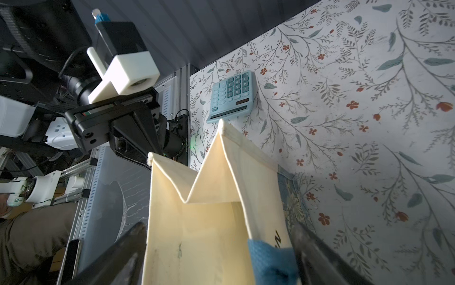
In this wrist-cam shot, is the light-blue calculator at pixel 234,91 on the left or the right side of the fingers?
right
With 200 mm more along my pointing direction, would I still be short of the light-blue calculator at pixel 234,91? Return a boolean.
True
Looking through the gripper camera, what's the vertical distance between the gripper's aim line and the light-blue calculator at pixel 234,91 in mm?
up: 7
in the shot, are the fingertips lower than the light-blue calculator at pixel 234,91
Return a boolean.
True
